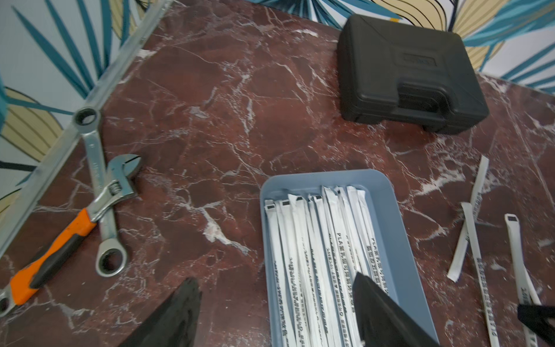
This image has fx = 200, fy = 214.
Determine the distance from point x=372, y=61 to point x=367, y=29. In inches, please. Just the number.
2.8

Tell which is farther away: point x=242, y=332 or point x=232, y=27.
point x=232, y=27

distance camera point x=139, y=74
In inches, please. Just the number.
13.2

